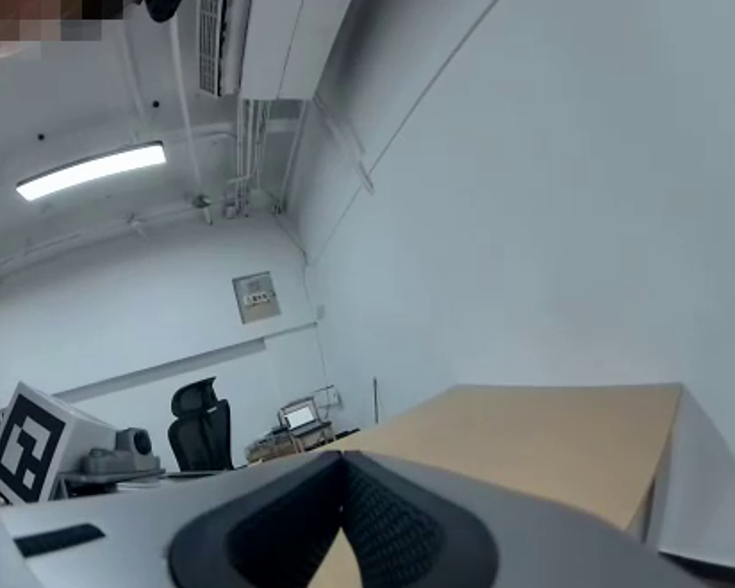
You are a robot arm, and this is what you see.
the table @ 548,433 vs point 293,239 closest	table @ 548,433
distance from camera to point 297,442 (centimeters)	222.6
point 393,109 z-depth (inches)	50.7
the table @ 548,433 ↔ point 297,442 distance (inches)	88.3
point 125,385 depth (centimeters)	209.3
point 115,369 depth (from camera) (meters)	2.061
